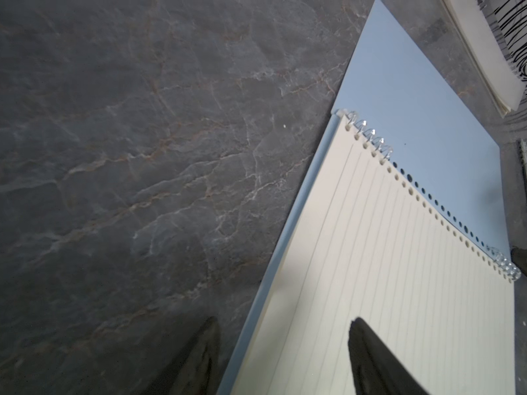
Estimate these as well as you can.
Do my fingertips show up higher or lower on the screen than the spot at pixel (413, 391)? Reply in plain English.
The fingertips are higher in the picture.

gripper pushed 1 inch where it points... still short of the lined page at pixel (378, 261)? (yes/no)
Yes

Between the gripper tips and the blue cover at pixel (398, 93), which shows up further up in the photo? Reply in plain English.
The blue cover at pixel (398, 93) is further up in the photo.

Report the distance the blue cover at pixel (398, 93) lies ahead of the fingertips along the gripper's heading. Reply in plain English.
Looking down the gripper's axis, the fingertips are behind the blue cover at pixel (398, 93) by 17.3 centimetres.

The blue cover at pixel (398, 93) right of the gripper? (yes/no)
Yes

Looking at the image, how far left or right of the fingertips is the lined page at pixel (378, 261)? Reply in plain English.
With respect to the gripper tips, the lateral displacement of the lined page at pixel (378, 261) is 6.3 centimetres to the right.

